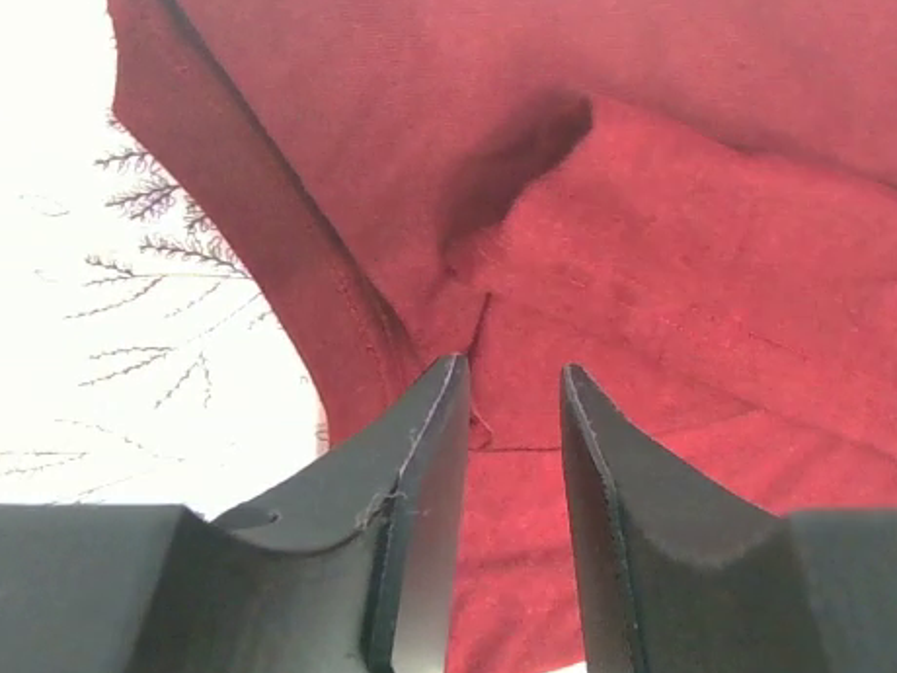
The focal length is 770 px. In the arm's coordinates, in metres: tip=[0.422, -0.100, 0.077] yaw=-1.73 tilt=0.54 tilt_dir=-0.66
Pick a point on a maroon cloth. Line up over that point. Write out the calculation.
Maroon cloth: pixel (761, 125)
Where the gripper would land: (453, 276)
Gap right in the image ~ 0.085 m
Gap up in the image ~ 0.034 m
Image right, in the arm's axes = (cos(yaw), sin(yaw)) = (cos(-1.73), sin(-1.73)) = (-0.159, -0.987)
Image up, in the arm's axes = (-sin(yaw), cos(yaw)) = (0.987, -0.159)
Move = gap right * image right + gap up * image up = 0.085 * (-0.159, -0.987) + 0.034 * (0.987, -0.159) = (0.020, -0.089) m
Target = tip + move = (0.422, -0.100) + (0.020, -0.089) = (0.442, -0.189) m
Distance to move = sqrt(0.020**2 + (-0.089)**2) = 0.091 m
Lined up already (within 0.02 m)? 0.091 >= 0.02, so no
